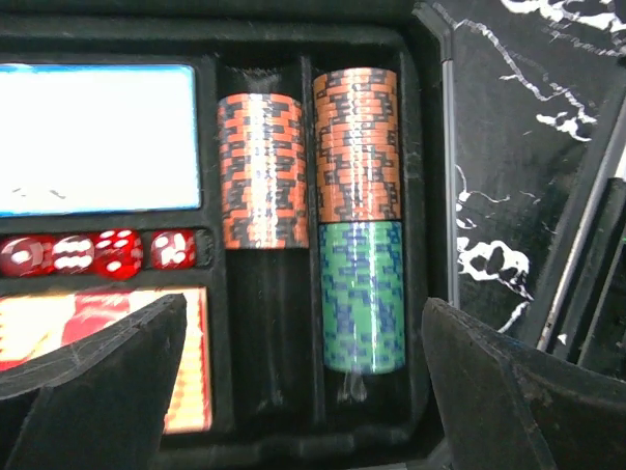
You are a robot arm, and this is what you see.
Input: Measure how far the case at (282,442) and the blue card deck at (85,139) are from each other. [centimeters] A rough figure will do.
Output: Approximately 16 cm.
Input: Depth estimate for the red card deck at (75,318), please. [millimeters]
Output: Approximately 195 mm.
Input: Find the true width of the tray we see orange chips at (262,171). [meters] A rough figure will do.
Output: Approximately 0.04 m.
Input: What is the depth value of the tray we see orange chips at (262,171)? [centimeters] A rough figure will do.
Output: Approximately 19 cm.
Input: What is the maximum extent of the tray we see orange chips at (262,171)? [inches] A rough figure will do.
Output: Approximately 3 in.
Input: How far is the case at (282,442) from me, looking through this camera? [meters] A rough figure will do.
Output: Approximately 0.21 m.
